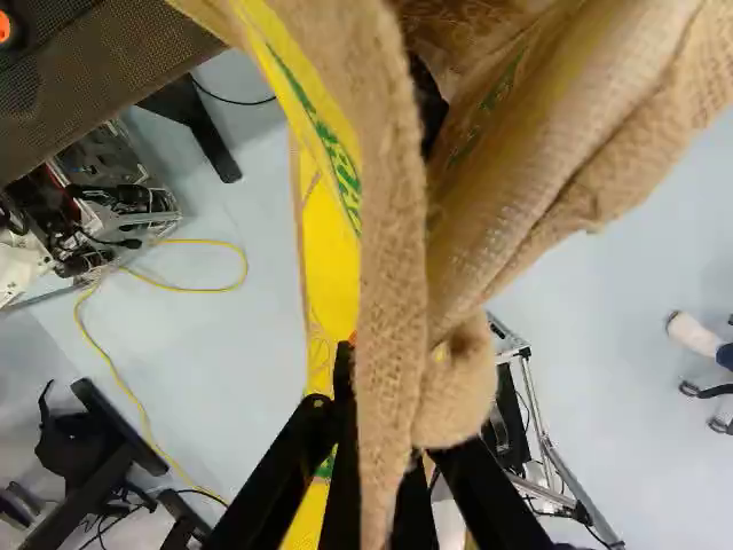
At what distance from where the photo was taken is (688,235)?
3.446 ft

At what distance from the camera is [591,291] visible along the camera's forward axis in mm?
1115

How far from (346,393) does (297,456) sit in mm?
33

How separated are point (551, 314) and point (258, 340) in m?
1.24

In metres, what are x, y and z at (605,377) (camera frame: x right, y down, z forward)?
(1.043, 0.418, 1.236)

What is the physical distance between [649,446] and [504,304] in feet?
3.85

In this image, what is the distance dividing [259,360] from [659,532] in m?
2.58

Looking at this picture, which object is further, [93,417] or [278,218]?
[93,417]

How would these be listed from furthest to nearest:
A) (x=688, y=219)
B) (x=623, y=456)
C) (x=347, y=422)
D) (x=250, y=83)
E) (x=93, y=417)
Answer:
(x=623, y=456), (x=93, y=417), (x=688, y=219), (x=250, y=83), (x=347, y=422)

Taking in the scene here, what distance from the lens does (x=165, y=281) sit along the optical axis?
107.3 cm

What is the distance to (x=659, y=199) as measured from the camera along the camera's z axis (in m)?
1.01

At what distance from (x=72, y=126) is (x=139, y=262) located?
867mm

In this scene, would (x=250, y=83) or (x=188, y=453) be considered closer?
(x=250, y=83)

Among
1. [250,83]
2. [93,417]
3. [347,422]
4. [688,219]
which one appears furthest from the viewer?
[93,417]

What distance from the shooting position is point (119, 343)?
1.16 meters

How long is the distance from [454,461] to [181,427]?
1.64m

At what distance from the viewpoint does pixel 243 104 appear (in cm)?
89.4

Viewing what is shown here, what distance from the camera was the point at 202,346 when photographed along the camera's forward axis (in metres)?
1.17

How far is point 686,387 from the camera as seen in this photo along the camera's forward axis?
122.9cm

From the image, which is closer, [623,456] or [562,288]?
[562,288]

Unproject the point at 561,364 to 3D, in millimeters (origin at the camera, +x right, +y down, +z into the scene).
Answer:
(826, 353, 1218)

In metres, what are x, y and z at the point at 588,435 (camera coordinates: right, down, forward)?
(1.045, 0.743, 1.335)

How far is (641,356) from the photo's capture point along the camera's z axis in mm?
1204
